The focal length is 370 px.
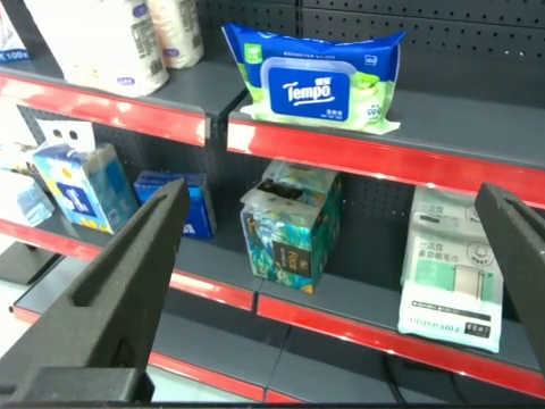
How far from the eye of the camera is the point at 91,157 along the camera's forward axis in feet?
2.51

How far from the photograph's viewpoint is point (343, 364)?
955 millimetres

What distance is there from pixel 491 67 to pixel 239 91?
0.39 metres

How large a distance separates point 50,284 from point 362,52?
46.66 inches

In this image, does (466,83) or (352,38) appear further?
(352,38)

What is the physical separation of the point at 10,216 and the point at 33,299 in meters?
0.38

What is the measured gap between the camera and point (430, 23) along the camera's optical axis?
0.58 m

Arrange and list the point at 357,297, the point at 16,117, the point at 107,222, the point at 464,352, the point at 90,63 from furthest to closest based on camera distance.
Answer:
the point at 16,117
the point at 107,222
the point at 357,297
the point at 464,352
the point at 90,63

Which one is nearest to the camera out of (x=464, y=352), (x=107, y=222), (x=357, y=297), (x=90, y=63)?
(x=90, y=63)

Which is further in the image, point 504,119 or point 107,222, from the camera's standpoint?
point 107,222

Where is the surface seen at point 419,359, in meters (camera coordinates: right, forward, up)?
(0.267, 0.650, -0.281)

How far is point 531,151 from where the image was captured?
15.36 inches

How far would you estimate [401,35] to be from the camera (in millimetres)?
373

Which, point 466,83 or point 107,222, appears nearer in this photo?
point 466,83

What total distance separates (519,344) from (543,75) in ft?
1.51

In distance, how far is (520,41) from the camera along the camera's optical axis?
0.55m

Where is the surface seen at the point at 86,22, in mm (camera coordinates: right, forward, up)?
(-221, 475, 219)

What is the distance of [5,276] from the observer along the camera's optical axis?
54.29 inches

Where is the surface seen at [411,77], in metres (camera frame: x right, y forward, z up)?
(0.209, 0.544, 0.189)

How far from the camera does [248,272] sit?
30.38 inches

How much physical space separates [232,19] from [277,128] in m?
0.35

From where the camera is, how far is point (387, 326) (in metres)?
0.66

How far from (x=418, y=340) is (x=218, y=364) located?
546mm
